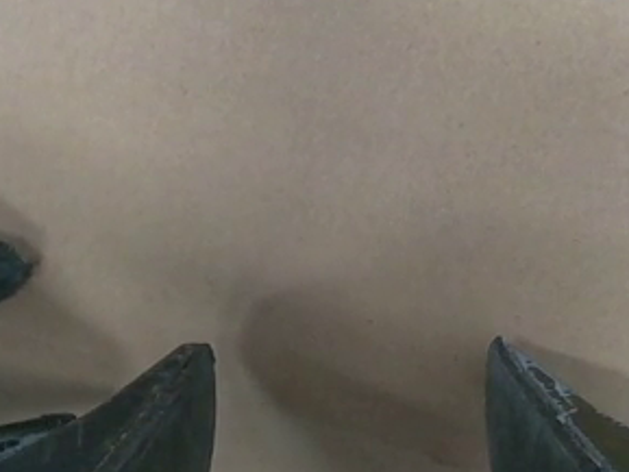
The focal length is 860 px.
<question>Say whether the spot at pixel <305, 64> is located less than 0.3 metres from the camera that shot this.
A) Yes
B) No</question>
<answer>A)</answer>
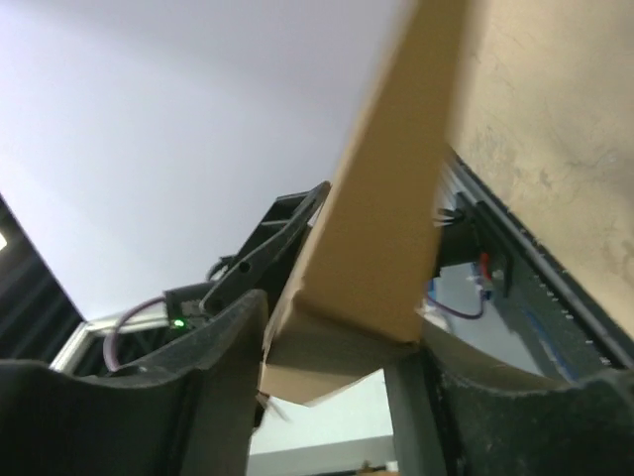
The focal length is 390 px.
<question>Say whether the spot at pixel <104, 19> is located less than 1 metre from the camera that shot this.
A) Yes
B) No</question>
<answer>A)</answer>
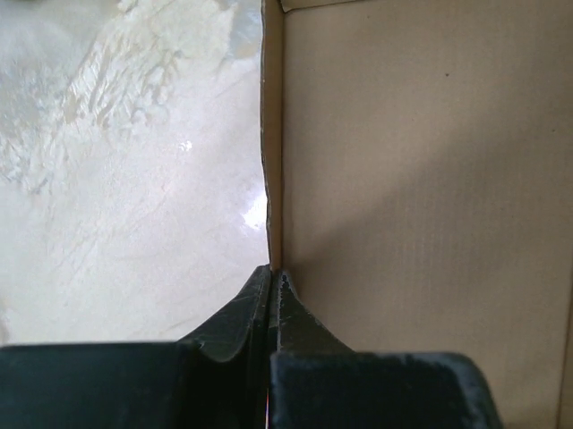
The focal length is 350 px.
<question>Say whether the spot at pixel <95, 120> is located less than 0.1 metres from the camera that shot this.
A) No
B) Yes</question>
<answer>A)</answer>
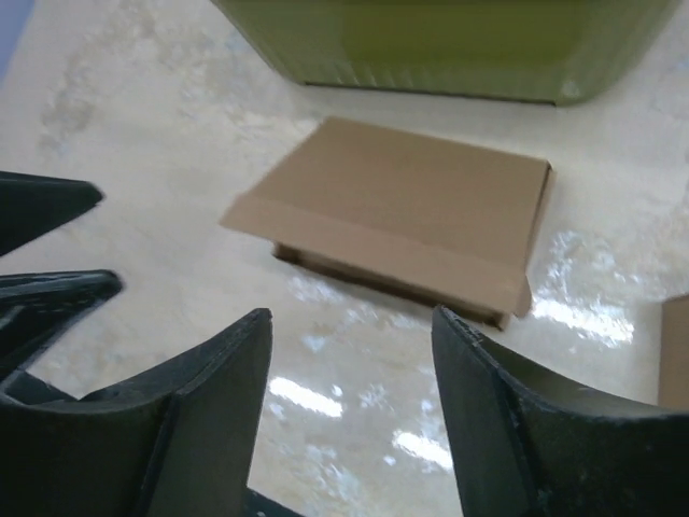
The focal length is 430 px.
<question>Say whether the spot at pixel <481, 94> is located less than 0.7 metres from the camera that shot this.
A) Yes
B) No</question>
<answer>A)</answer>
